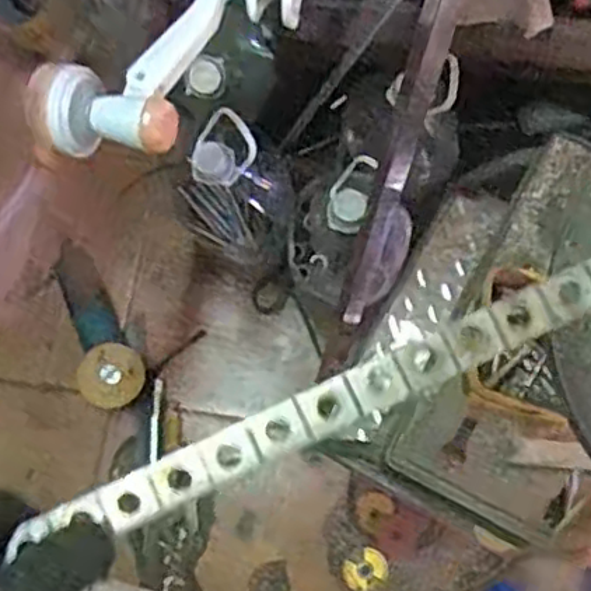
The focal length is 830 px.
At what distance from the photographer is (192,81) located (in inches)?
39.06

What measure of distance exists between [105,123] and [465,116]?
42.4cm

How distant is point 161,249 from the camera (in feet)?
4.406

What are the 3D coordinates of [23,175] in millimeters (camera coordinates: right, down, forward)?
(-391, -171, 1230)

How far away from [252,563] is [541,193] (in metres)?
0.714

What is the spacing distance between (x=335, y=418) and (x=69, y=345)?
108.2cm

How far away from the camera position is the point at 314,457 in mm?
1243

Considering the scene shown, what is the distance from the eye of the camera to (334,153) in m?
1.029

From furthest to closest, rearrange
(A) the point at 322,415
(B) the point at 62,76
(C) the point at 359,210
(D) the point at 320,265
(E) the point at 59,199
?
(E) the point at 59,199, (D) the point at 320,265, (C) the point at 359,210, (B) the point at 62,76, (A) the point at 322,415

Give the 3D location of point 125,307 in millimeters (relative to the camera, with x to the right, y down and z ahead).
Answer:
(-273, 20, 1353)

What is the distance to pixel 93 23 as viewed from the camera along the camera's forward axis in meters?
1.164

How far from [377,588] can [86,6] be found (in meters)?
0.923

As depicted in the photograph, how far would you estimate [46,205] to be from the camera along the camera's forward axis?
4.079 ft

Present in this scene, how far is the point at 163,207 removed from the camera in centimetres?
131.6

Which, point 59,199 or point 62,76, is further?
point 59,199

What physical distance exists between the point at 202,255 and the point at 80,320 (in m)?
0.230

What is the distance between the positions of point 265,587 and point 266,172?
613 mm

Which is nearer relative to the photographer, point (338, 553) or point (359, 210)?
point (359, 210)

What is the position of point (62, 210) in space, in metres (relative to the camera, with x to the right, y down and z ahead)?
(-0.343, -0.124, 1.255)

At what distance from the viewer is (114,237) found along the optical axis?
130.7cm

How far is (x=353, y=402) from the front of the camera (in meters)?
0.338

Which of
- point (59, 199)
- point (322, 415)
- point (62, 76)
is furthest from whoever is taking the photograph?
point (59, 199)

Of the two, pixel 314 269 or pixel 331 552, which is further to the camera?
pixel 331 552
